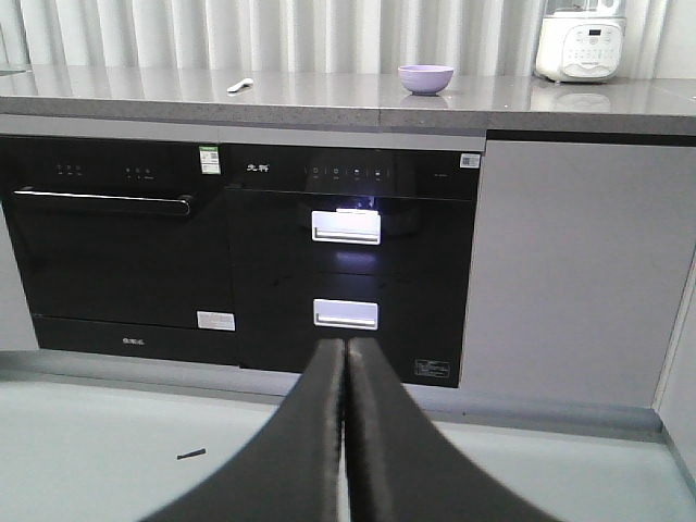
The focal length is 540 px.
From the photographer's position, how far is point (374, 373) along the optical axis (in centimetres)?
10.1

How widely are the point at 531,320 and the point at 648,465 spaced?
44.5cm

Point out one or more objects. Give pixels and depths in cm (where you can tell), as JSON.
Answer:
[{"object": "spoon", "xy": [240, 84]}, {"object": "counter", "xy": [326, 106], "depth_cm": 115.9}]

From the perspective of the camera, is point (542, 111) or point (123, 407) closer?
point (542, 111)

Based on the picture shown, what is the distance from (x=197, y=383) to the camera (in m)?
1.55

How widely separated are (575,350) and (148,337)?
1.11 meters

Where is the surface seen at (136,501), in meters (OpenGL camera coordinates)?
(-0.466, -0.573, -1.218)

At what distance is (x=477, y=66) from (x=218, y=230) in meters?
0.97

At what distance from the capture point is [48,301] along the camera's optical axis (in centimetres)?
148.1

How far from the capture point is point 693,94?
1.30 meters

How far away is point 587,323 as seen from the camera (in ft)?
4.18

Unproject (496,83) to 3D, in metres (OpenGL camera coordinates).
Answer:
(0.415, 0.446, -1.492)

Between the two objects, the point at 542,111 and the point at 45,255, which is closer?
the point at 542,111

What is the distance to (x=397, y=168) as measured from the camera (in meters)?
1.19

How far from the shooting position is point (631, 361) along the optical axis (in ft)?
4.26

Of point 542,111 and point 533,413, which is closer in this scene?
point 542,111

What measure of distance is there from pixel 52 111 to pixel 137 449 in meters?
0.84

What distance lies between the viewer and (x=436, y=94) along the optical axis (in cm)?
129.5
